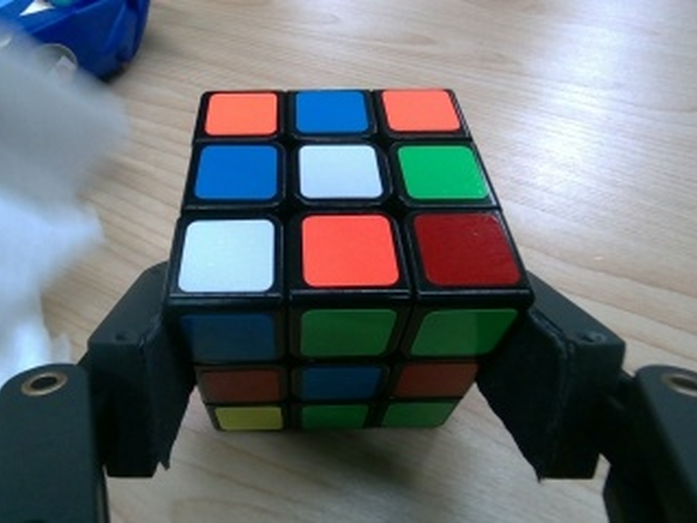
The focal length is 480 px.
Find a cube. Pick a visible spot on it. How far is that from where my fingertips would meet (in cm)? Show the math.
Where the fingertips would meet: pixel (330, 288), depth ≈ 11.2 cm
Cube: pixel (345, 262), depth ≈ 6.7 cm
Forward = object depth - fingertip depth = 6.7 - 11.2 = -4.5 cm
Right of the fingertips ≈ -0.1 cm
Down from the fingertips ≈ -0.6 cm
Total distance = √(forward² + right² + down²) = √((-4.5)² + (-0.1)² + (-0.6)²) = 4.5 cm
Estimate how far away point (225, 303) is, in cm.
6.4
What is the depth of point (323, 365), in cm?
7.6
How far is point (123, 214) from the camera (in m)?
0.159
